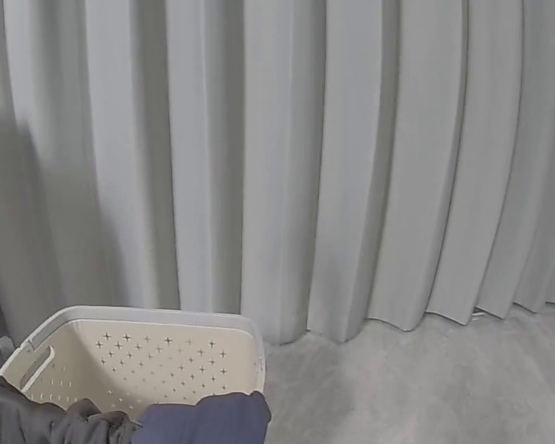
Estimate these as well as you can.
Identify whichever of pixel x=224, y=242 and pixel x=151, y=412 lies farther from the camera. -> Pixel x=224, y=242.
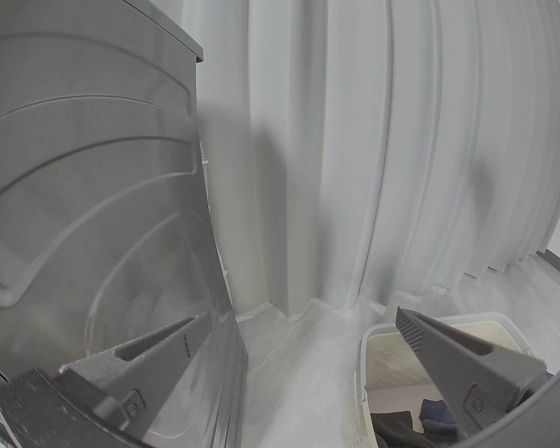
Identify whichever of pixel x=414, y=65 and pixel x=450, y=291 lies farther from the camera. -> Pixel x=450, y=291.
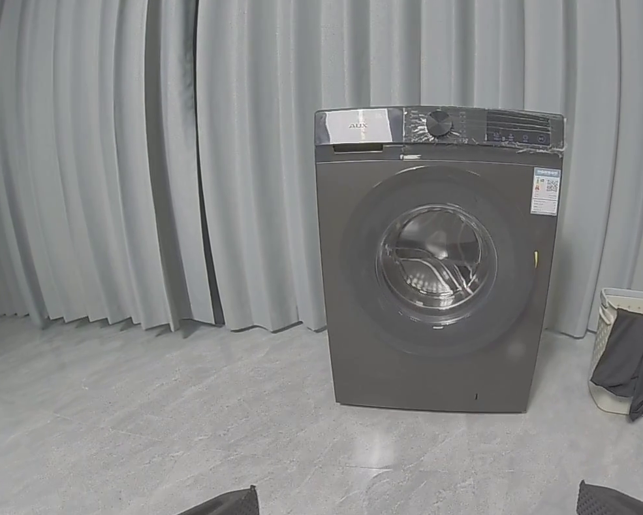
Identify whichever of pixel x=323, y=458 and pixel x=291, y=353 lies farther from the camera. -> Pixel x=291, y=353.
